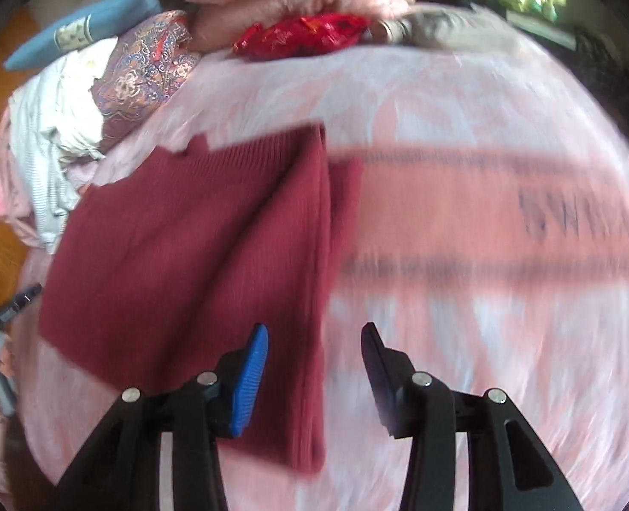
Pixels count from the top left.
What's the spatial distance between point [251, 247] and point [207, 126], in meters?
Just about 0.271 m.
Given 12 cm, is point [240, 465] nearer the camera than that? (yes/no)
no
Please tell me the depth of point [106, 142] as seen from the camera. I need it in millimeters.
398 mm from the camera.
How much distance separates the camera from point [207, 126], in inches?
The depth is 13.4 in.
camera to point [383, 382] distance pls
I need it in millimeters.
81 mm.
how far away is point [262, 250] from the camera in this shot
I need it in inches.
I'd estimate 7.2 in.
